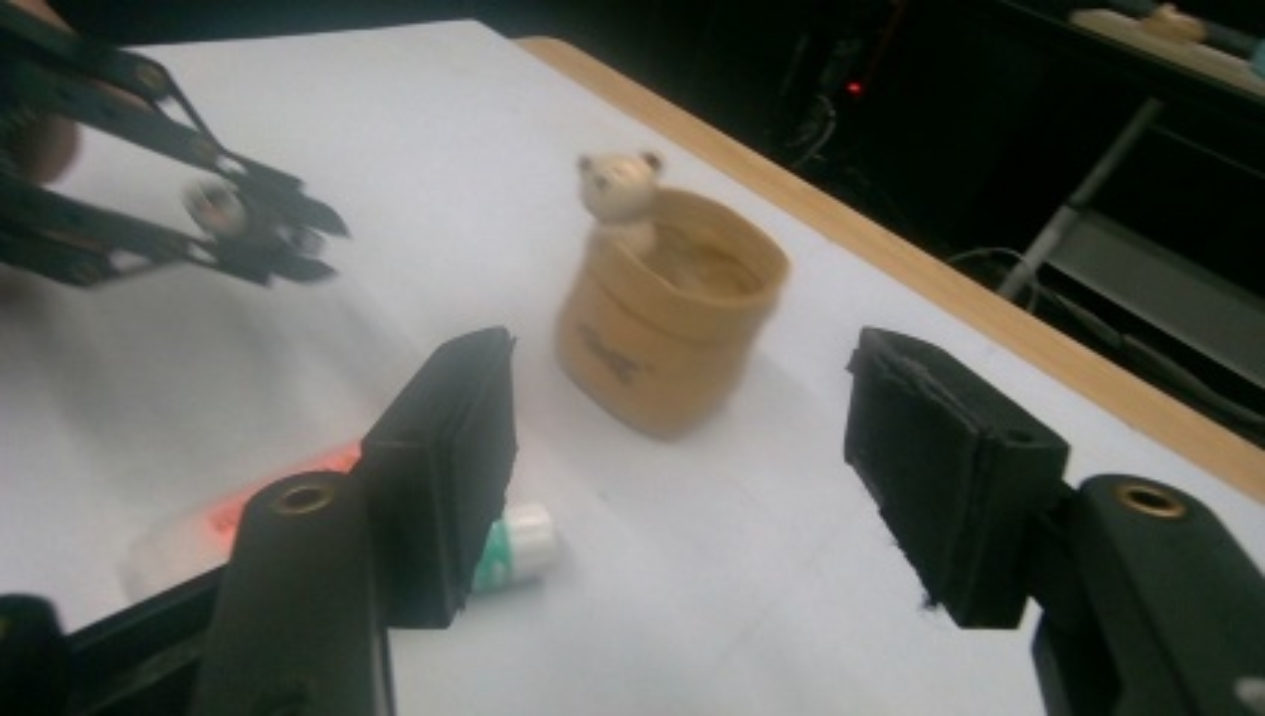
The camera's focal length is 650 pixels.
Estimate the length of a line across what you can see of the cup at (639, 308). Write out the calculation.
Real span ≈ 9.6 cm
Endpoints: (595, 398), (696, 195)
Span in the image = √((696 − 595)² + (398 − 195)²) = 227 px
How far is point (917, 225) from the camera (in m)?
1.669
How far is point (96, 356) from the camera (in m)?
0.246
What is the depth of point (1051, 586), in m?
0.070
